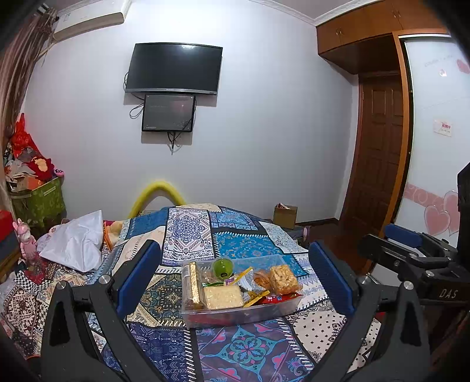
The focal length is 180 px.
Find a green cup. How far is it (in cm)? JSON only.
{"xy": [222, 266], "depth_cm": 40.0}
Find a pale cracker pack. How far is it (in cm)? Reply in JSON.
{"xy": [223, 297], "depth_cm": 30.7}
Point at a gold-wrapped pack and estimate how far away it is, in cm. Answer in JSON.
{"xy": [192, 285], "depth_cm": 30.0}
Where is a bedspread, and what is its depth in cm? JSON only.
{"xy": [243, 247], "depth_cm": 57.6}
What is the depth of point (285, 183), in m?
1.757
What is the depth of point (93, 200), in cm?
122.3
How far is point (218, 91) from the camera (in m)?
1.302
